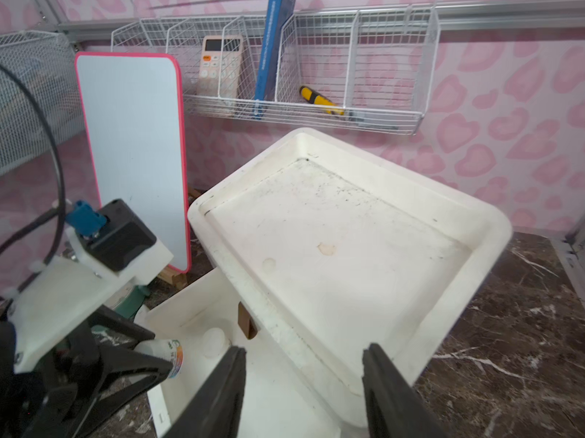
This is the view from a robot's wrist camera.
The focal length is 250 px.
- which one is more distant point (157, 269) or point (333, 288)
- Point (333, 288).
